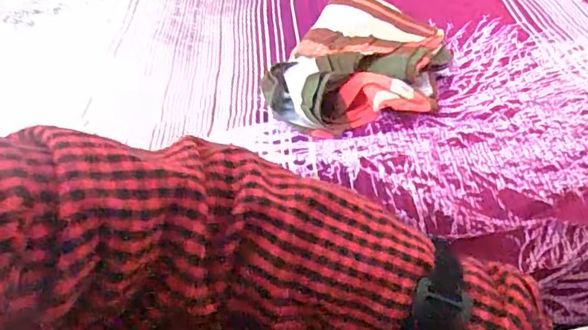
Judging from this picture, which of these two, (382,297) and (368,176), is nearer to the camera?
(382,297)

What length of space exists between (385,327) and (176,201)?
0.139 metres

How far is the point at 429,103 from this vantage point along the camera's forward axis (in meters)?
0.463

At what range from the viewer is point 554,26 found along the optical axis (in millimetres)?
563

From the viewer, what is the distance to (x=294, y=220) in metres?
0.286

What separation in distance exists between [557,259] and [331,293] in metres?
0.221

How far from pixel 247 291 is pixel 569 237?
26.9 cm

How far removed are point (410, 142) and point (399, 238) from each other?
0.499 ft

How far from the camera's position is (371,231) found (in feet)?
0.994

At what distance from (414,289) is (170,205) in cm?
14.8

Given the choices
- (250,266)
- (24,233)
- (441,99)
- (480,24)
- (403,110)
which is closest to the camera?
(24,233)

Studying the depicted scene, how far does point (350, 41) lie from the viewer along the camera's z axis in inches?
20.84

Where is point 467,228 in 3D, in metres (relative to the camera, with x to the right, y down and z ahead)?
(0.140, 0.051, 0.400)

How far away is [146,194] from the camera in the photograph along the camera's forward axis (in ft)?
0.817

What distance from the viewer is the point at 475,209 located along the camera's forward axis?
1.331ft

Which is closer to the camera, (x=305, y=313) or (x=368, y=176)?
(x=305, y=313)

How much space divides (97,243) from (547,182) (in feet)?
1.108

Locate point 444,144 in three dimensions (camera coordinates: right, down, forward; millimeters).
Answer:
(134, -17, 441)

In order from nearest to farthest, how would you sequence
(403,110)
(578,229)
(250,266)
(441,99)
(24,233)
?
(24,233)
(250,266)
(578,229)
(403,110)
(441,99)

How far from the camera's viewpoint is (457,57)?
22.10 inches

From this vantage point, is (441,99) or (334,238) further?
(441,99)

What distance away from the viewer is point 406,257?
0.303 m

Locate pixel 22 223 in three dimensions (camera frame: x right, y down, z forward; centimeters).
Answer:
(-10.0, 2.1, 21.4)
